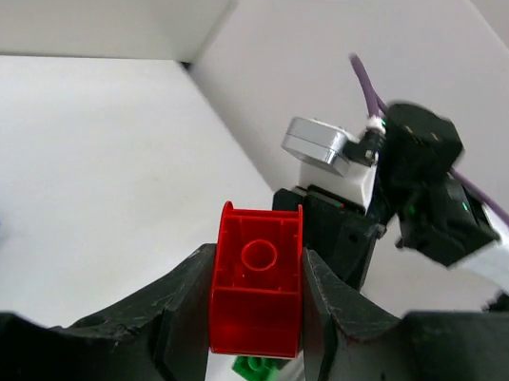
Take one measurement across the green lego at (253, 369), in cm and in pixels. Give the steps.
Real size ≈ 3.5 cm
Edges: (234, 363), (277, 377)
Size in pixels = √((277 − 234)² + (377 − 363)²) = 45 px
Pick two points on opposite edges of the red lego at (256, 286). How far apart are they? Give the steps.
Real size ≈ 5.5 cm
Edges: (252, 355), (262, 210)
Size in pixels = √((262 − 252)² + (355 − 210)²) = 145 px
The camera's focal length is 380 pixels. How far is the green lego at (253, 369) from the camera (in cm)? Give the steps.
Distance from the camera = focal length × real size / size in pixels = 380 × 3.5 / 45 = 29.6 cm
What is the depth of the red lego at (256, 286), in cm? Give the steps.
Distance from the camera = focal length × real size / size in pixels = 380 × 5.5 / 145 = 14.4 cm
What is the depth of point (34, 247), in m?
0.50
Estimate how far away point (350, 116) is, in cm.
82.2
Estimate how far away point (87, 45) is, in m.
0.72
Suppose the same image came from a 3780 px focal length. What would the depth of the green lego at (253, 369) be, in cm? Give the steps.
Distance from the camera = focal length × real size / size in pixels = 3780 × 3.5 / 45 = 294.0 cm
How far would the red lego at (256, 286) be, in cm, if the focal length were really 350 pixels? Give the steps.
Distance from the camera = focal length × real size / size in pixels = 350 × 5.5 / 145 = 13.3 cm
